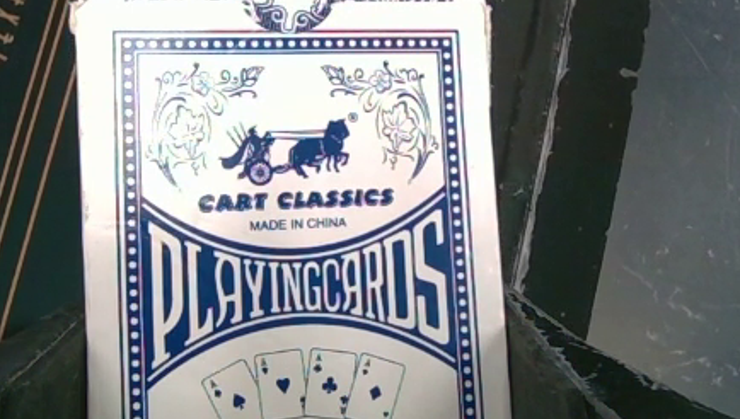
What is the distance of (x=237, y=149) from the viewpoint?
11.1cm

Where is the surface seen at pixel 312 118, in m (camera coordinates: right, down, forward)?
(-0.009, -0.014, 0.113)

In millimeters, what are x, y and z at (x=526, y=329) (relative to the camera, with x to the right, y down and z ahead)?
(23, 18, 111)

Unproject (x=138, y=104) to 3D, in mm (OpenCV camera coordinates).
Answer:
(-35, -16, 109)

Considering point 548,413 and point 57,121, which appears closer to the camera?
point 548,413

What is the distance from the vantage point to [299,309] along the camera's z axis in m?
0.11

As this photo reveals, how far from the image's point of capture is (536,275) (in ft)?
1.38

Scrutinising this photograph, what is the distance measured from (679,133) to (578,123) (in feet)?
0.21

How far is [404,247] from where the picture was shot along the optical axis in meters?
0.11

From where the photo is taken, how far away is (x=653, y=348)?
432 millimetres

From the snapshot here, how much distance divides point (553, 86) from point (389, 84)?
1.084ft

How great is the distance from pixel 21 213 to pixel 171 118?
0.980ft

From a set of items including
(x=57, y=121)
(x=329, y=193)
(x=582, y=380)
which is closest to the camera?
(x=582, y=380)

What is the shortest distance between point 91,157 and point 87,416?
0.123ft

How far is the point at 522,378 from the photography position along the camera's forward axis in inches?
4.12

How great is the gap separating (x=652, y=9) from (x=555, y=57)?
0.07 meters

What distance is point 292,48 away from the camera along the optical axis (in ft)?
0.37

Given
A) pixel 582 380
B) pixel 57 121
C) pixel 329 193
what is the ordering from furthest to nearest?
pixel 57 121 > pixel 329 193 > pixel 582 380

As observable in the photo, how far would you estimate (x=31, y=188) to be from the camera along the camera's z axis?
37.0 cm

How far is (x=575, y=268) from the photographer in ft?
1.39

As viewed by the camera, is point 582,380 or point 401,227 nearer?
point 582,380

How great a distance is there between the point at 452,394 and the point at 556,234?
1.060 ft

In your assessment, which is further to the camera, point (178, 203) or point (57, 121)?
point (57, 121)
